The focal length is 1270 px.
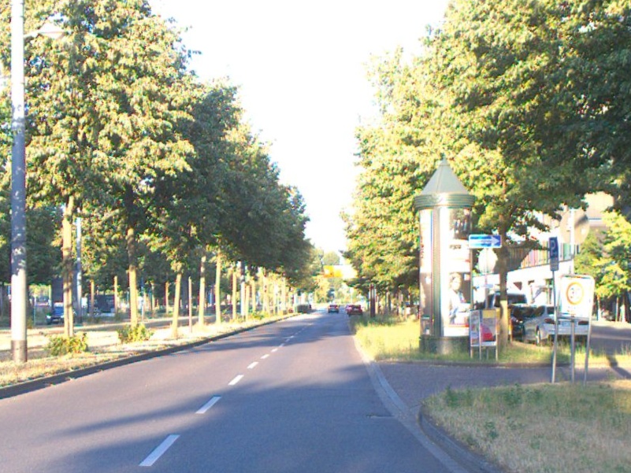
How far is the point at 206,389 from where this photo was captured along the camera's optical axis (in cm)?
2231

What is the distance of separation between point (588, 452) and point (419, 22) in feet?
36.9

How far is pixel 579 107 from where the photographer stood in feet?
78.0

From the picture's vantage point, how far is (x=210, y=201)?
52.0m

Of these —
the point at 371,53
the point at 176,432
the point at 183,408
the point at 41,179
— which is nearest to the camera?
the point at 176,432

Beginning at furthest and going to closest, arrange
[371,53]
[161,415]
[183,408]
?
[371,53] > [183,408] > [161,415]

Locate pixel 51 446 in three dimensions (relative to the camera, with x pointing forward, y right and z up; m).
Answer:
(13.11, -2.76, -2.10)

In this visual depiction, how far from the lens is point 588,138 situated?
19845 millimetres

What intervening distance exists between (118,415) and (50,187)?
14.3 meters

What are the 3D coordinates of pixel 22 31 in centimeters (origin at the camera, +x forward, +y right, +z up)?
(2657, -614, 408)

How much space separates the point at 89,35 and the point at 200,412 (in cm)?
1499

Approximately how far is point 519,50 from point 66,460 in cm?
1052

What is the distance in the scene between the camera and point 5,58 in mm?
30027

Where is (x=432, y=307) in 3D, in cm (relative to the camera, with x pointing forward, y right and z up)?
(3612, 330, -191)

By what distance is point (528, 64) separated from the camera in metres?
20.2

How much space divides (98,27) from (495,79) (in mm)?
12731

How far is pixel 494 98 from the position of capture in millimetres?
22544

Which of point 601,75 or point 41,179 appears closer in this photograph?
point 601,75

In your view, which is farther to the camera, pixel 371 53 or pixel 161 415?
pixel 371 53

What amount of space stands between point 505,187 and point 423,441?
26.9 m

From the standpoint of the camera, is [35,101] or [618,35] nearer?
[618,35]

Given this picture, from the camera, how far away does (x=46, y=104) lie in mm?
31161

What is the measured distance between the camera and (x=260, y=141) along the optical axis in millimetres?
61229
